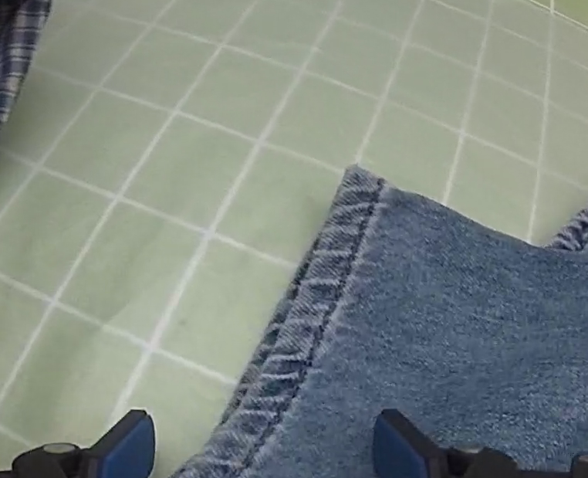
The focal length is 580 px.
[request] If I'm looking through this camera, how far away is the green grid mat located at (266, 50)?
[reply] 0.257 m
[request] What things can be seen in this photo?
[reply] There is a blue denim garment, part of a plaid cloth, a light green surface with white grid lines, and two gripper fingers at the bottom edge.
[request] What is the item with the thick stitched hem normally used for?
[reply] It looks like a piece of clothing, which is normally worn on the body.
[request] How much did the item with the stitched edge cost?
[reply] The photo doesn't show its price, so I can't tell.
